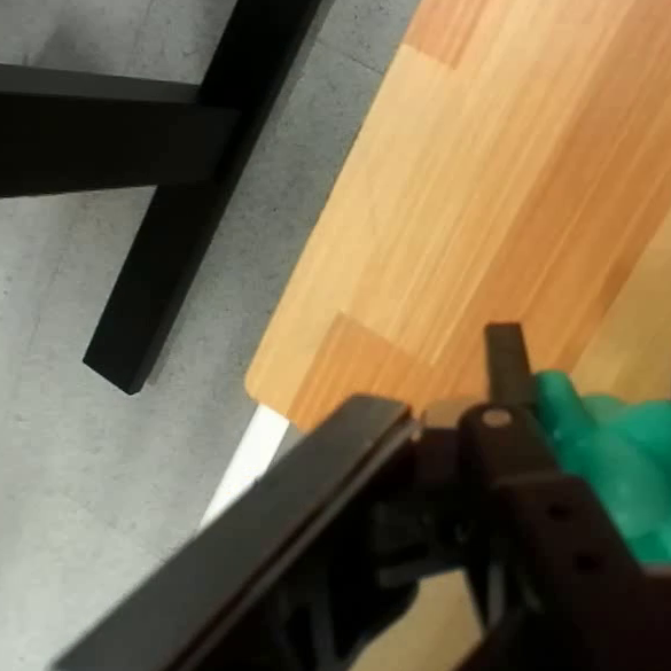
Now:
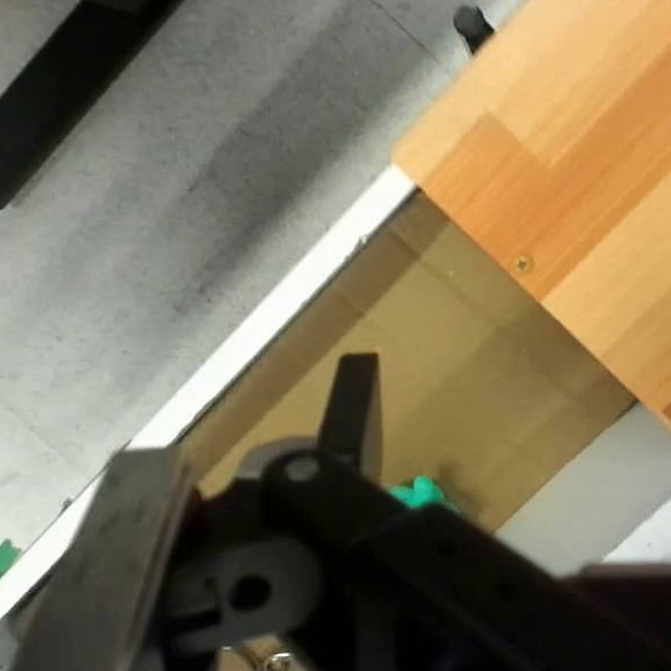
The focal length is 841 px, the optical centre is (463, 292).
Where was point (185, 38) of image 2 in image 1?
[261, 188]
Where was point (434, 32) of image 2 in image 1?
hidden
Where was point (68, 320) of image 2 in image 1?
[220, 484]
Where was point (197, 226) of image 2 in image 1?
hidden
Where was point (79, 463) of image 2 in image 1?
hidden
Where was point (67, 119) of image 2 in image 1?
[173, 295]
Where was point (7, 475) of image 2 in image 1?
hidden
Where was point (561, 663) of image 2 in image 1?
on the gripper
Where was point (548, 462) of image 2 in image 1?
hidden
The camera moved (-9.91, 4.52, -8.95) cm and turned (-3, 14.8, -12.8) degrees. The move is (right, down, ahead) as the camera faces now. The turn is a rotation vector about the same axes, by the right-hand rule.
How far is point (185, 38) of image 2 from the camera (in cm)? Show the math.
In image 1: (261, 188)
Lens distortion: small
With the camera's turn undone = (261, 188) rotated by (3, -14.8, 12.8) degrees = (47, 57)
Shift in x = 47 − 185 = -138 px
Pixels from centre = 47 − 463 = -416 px
Depth = (focal length × move right − pixels from centre × move ahead) ÷ shift = (841 × (-9.91) − (-416) × (-8.95)) ÷ (-138) = (-8334.31 − 3723.2) ÷ (-138) = -12057.51 ÷ (-138) = 87.4 cm
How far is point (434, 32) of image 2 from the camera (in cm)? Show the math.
In image 1: hidden, so can't triangulate
Estimated depth ≈ 85.9 cm
